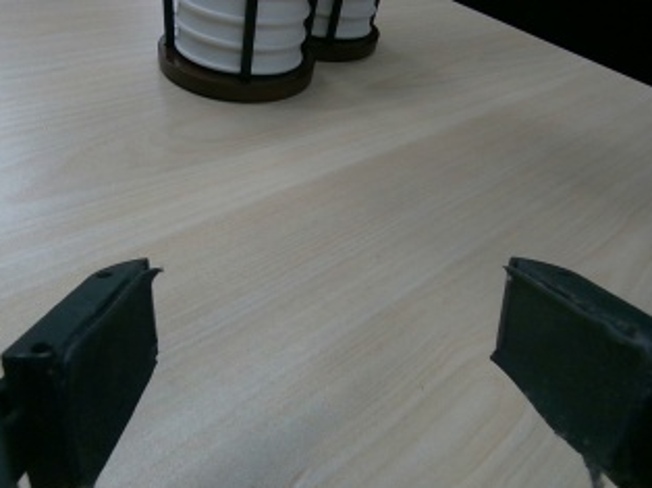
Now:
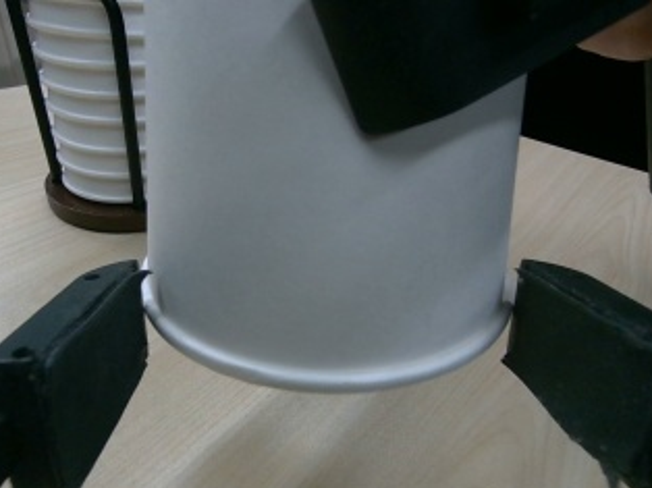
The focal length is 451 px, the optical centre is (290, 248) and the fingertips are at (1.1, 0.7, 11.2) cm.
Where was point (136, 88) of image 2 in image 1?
out of view
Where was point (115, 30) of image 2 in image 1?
out of view
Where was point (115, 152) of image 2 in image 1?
[232, 20]
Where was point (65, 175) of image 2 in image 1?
[177, 37]
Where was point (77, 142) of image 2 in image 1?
[195, 3]
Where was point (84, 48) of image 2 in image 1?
out of view
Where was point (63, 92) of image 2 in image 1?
out of view
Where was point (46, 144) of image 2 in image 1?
[166, 4]
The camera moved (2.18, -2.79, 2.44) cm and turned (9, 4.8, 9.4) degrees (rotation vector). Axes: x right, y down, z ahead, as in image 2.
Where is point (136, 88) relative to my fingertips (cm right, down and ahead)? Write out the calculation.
Match in image 1: out of view, so can't triangulate
Estimated depth ≈ 22.4 cm
Right of the camera = (x − centre x) × depth ÷ focal length = (136 − 290) × 22.4 ÷ 451 = -7.6 cm
Down from the camera = (y − centre y) × depth ÷ focal length = (88 − 248) × 22.4 ÷ 451 = -7.9 cm
Offset = (right, down, depth) − fingertips = (-7.6, -7.9, 22.4) − (1.1, 0.7, 11.2) = (-8.7, -8.6, 11.2) cm
Would the fingertips close on that exact spot? no
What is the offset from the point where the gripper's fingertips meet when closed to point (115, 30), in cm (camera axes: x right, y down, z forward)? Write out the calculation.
Match in image 1: out of view, so can't triangulate
Estimated depth ≈ 20.2 cm
Right of the camera = (x − centre x) × depth ÷ focal length = (115 − 290) × 20.2 ÷ 451 = -7.8 cm
Down from the camera = (y − centre y) × depth ÷ focal length = (30 − 248) × 20.2 ÷ 451 = -9.8 cm
Offset = (right, down, depth) − fingertips = (-7.8, -9.8, 20.2) − (1.1, 0.7, 11.2) = (-8.9, -10.5, 9.0) cm
Would the fingertips close on that exact spot? no
